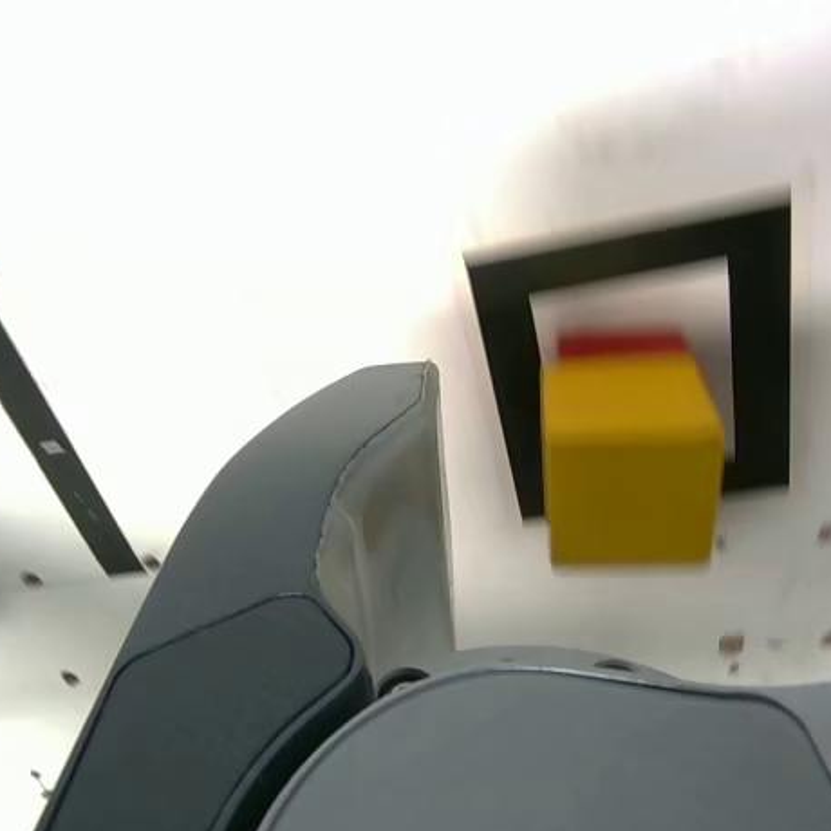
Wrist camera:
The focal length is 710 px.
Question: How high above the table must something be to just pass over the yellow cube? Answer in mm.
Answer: 60 millimetres

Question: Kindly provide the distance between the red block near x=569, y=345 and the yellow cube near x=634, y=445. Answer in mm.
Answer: 61 millimetres

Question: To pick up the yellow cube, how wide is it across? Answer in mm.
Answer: 46 millimetres

